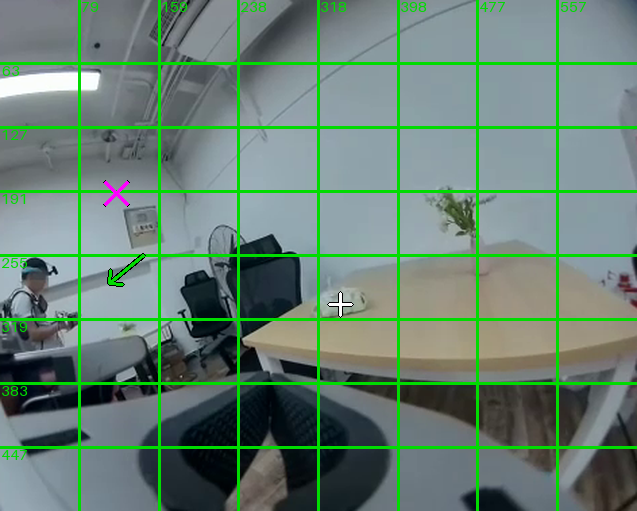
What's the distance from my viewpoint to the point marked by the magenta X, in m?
approx. 1.78 metres

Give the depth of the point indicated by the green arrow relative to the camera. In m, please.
approx. 1.62 metres

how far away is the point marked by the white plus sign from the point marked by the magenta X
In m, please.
approx. 2.99 metres

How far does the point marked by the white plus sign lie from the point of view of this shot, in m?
approx. 0.62 metres

